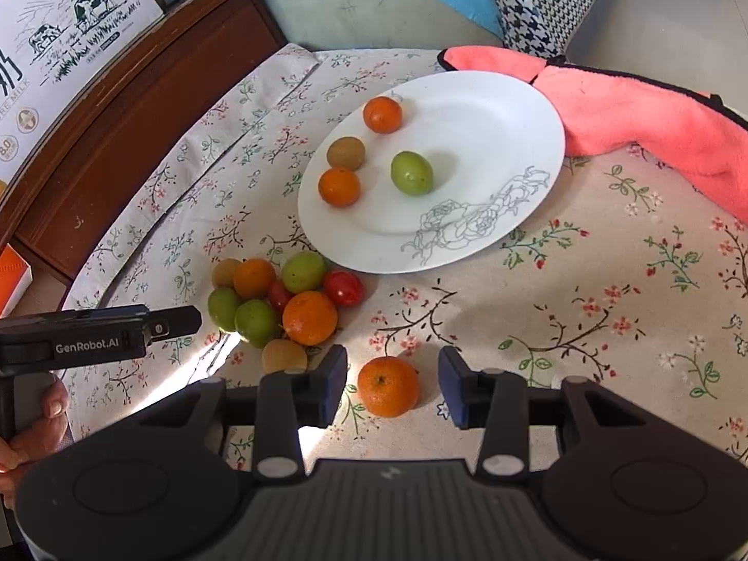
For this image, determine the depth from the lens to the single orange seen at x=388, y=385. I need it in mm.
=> around 181 mm
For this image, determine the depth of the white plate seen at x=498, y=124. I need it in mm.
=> around 268 mm
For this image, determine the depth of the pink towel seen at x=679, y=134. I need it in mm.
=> around 181 mm
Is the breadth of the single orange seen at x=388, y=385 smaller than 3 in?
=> yes
